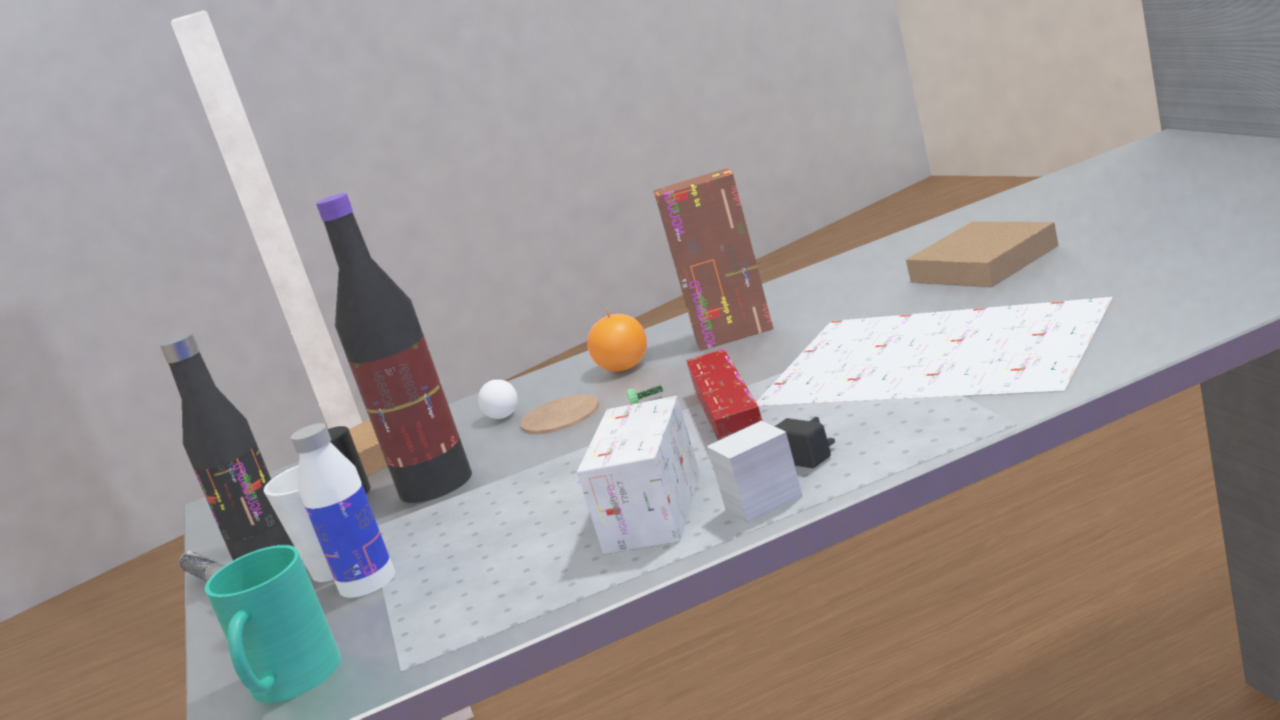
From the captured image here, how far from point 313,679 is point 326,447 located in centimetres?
19.7

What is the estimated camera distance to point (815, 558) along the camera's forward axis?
282.2cm

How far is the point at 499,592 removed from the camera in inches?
41.31

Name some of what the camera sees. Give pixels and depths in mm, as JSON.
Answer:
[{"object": "bottle", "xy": [392, 367], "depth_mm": 1230}, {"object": "ball", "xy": [497, 399], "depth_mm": 1412}]

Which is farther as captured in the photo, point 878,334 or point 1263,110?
point 1263,110

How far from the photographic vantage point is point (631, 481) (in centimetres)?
103.0

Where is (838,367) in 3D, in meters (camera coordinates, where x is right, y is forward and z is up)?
(0.196, 1.298, -0.007)

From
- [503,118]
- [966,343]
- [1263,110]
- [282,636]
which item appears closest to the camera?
[282,636]

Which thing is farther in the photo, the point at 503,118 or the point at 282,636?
the point at 503,118

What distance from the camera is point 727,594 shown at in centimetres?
278.4

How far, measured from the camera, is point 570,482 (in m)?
1.217

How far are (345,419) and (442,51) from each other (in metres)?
2.226

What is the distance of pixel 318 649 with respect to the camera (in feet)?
3.254

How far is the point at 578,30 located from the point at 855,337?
3.431m

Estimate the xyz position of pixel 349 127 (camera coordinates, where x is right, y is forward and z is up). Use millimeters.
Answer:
(-924, 4171, 739)

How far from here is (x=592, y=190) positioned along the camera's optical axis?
4.685 m

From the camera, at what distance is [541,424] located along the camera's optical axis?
4.504ft

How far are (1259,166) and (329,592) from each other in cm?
114.0
